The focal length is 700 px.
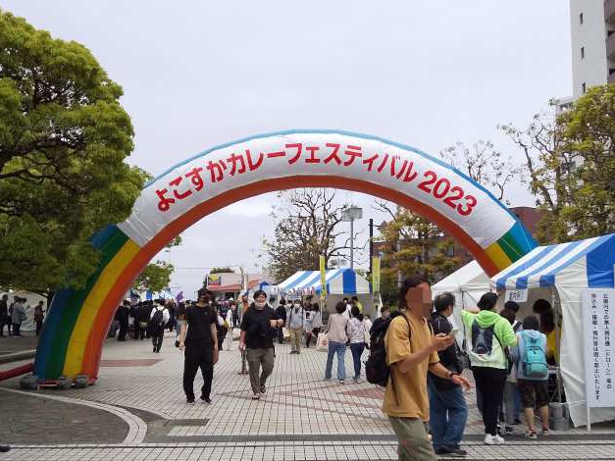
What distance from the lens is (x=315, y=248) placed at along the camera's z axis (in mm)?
43811

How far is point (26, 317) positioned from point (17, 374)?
19237mm

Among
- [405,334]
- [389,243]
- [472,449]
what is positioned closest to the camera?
[405,334]

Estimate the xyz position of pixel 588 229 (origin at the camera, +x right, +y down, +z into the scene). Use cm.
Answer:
(747, -4, 1853)

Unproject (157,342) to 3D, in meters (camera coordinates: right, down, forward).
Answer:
(-4.56, 3.42, 21.54)

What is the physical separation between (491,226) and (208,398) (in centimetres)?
569

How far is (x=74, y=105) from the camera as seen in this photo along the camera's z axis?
438 inches

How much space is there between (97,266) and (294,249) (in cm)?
3689

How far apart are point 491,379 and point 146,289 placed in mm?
25511

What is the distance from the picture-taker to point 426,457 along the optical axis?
4421 millimetres

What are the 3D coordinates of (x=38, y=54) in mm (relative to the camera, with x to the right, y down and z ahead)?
(-4087, -2680, 10856)

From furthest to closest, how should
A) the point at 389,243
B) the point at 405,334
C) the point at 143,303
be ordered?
the point at 389,243 → the point at 143,303 → the point at 405,334

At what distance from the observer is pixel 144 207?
1217cm

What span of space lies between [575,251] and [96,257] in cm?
740

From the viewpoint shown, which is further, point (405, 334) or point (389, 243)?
point (389, 243)

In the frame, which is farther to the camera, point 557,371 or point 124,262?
point 124,262

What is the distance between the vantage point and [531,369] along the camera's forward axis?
7.99m

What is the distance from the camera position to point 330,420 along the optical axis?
9294 millimetres

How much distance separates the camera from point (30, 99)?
437 inches

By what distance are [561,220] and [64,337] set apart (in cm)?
1284

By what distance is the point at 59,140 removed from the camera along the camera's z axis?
1122 centimetres

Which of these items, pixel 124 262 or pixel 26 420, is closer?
pixel 26 420

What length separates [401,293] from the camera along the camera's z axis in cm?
491
